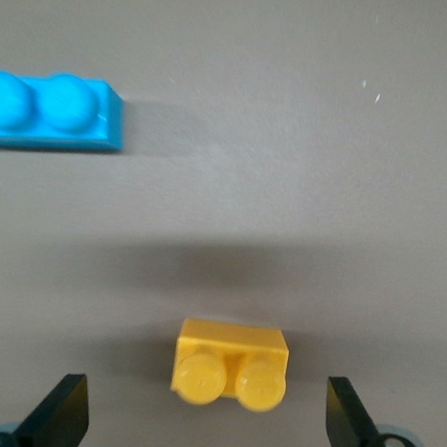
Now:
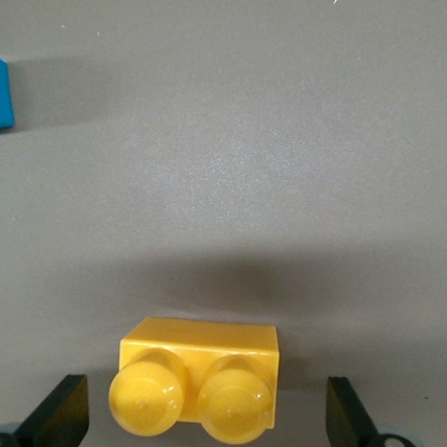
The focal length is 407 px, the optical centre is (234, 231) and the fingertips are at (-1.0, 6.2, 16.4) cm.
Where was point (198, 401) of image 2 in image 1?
[236, 383]
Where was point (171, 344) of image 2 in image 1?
[213, 342]
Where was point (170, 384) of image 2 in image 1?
[218, 370]
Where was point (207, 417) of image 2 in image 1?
[243, 393]
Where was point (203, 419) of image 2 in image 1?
[238, 394]
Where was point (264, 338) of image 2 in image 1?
[276, 341]
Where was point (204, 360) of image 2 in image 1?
[237, 353]
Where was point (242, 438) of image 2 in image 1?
[263, 408]
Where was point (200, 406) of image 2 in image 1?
[237, 386]
